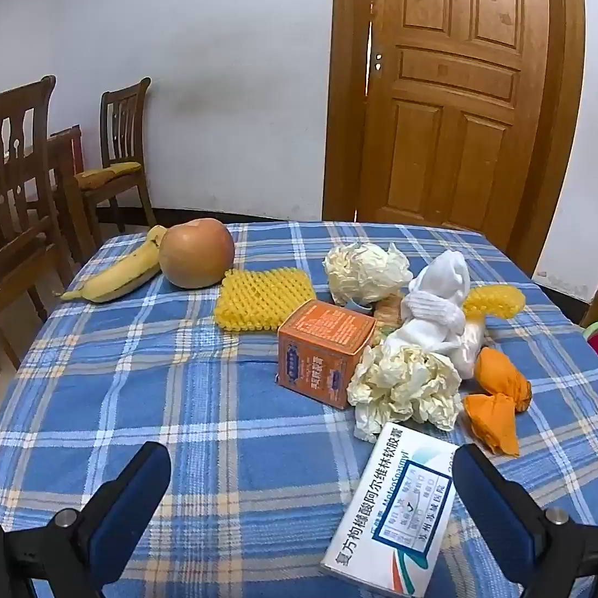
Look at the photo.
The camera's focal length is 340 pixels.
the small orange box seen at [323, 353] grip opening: 5 centimeters.
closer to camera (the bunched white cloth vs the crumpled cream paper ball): The crumpled cream paper ball.
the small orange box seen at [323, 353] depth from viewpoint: 19 centimeters.
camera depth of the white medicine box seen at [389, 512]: 14 centimeters.
